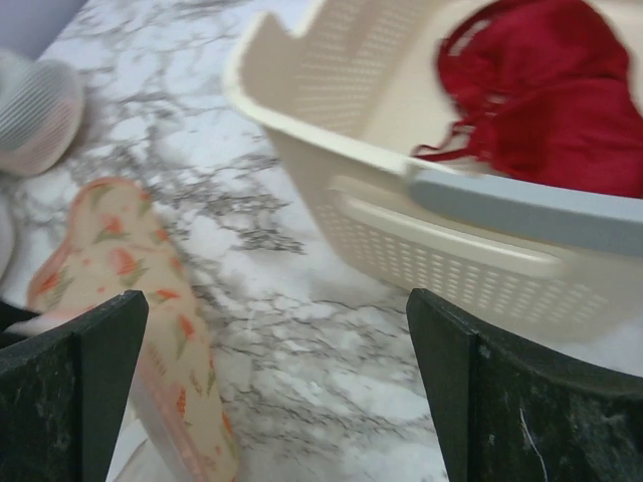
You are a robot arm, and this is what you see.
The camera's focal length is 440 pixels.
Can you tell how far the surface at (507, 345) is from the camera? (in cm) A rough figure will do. Around 10 centimetres.
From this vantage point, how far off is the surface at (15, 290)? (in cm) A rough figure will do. Roughly 44 centimetres.
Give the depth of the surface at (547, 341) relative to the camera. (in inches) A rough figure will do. 12 inches.
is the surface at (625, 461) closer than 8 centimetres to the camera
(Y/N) Y
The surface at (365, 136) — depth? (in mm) About 425 millimetres.
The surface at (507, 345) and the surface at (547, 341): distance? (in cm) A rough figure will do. Around 26 centimetres, point to point.
